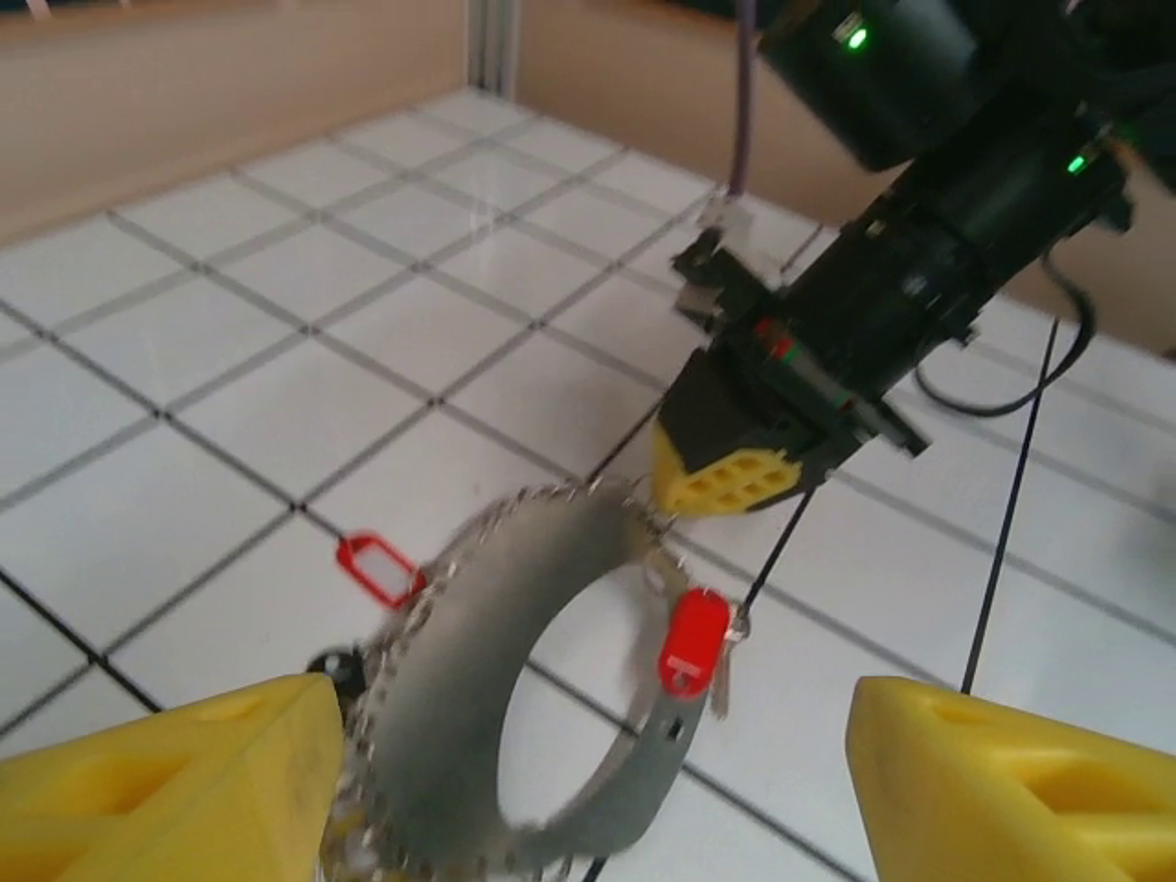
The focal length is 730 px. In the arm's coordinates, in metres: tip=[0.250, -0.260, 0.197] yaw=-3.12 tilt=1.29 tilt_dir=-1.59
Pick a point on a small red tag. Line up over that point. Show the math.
Small red tag: at (691, 651)
Where the gripper would land: below the picture
Offset right in the picture ~ 0.061 m
Offset up in the picture ~ 0.111 m
Picture right, in the arm's axes = (cos(yaw), sin(yaw)) = (cos(-3.12), sin(-3.12)) = (-1.000, -0.022)
Picture up, in the arm's axes = (-sin(yaw), cos(yaw)) = (0.022, -1.000)
Move = offset right * picture right + offset up * picture up = 0.061 * (-1.000, -0.022) + 0.111 * (0.022, -1.000) = (-0.059, -0.112) m
New position = tip + move = (0.250, -0.260) + (-0.059, -0.112) = (0.191, -0.372) m
Distance to move = sqrt((-0.059)**2 + (-0.112)**2) = 0.127 m
Lined up before moving (within 0.02 m)? 0.127 >= 0.02, so no
